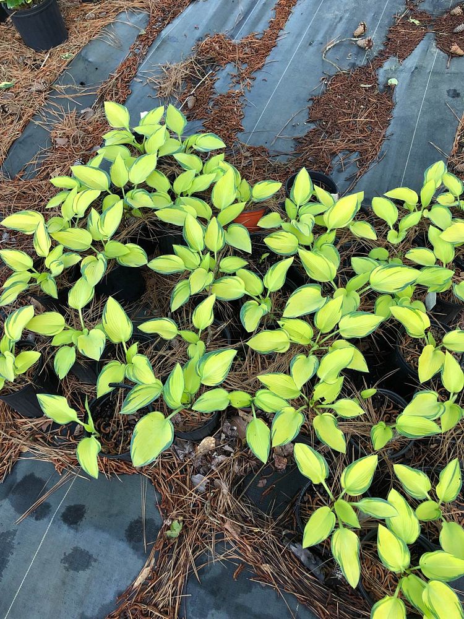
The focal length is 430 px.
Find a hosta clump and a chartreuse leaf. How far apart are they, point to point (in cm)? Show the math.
Hosta clump: at (172, 385), depth ≈ 80.7 cm
Chartreuse leaf: at (347, 554), depth ≈ 70.1 cm
Difference in the image plane ≈ 39.3 cm
Depth difference = 80.7 - 70.1 = 10.6 cm
Straight-line distance = √(difference in the image plane² + depth difference²) = √(39.3² + 10.6²) = 40.7 cm
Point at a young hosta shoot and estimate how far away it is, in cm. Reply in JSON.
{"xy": [341, 508], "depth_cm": 75.5}
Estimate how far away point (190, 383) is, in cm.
87.0
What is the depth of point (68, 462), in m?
1.025
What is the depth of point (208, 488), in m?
0.964
